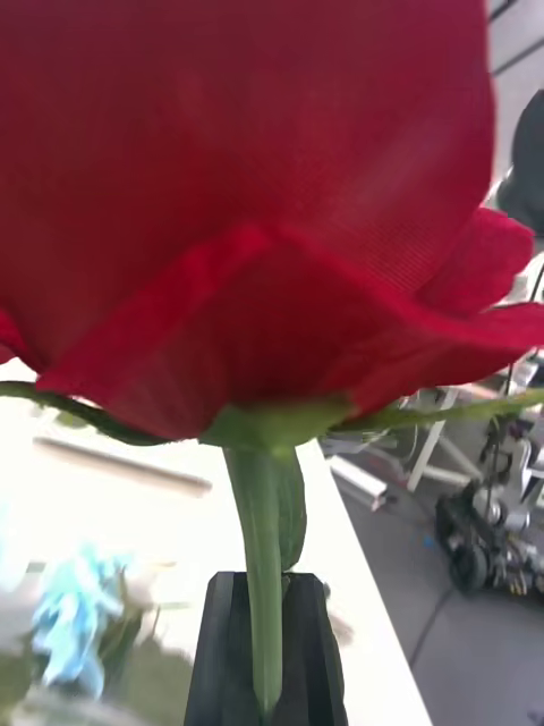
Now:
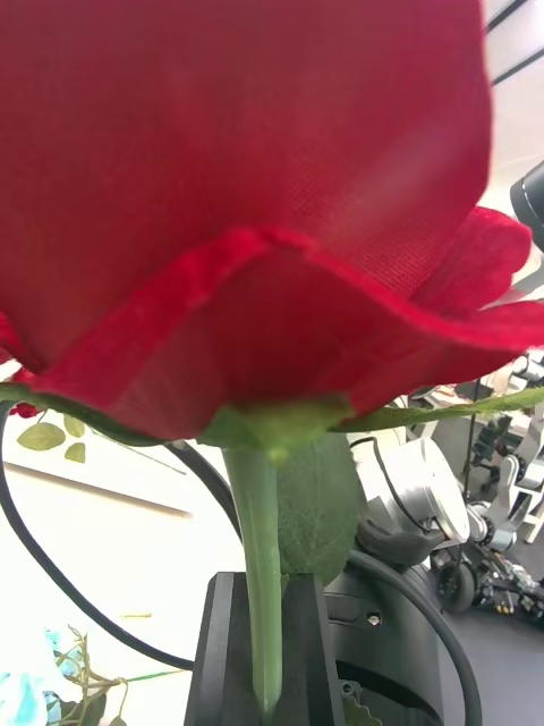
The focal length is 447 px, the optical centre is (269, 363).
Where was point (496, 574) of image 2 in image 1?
[510, 555]
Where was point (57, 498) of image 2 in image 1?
[92, 469]
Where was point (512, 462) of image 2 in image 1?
[525, 445]
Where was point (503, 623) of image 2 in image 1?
[517, 603]
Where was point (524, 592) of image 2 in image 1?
[537, 574]
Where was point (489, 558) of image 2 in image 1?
[502, 540]
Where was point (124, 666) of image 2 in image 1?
[154, 599]
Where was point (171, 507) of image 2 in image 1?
[192, 478]
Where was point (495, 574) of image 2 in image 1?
[509, 555]
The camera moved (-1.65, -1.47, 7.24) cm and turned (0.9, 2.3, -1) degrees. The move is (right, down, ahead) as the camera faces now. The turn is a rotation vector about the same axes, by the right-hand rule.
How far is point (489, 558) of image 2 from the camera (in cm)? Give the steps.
Match in image 1: (502, 540)
Lens distortion: small
Corrected for the turn = (502, 540) rotated by (-0.9, -2.3, 1) degrees = (478, 548)
Disparity in x = 478 - 489 = -11 px
Pixels from centre = 478 - 269 = 209 px
Depth = (focal length * move right - pixels from centre * move ahead) / disparity = (447 * (-1.65) - 209 * 7.24) / (-11) = (-737.55 - 1513.16) / (-11) = -2250.71 / (-11) = 204.6 cm
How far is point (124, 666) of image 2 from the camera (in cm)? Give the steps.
Match in image 1: (154, 599)
Lens distortion: too large to triangulate
Depth by eye ≈ 41.5 cm
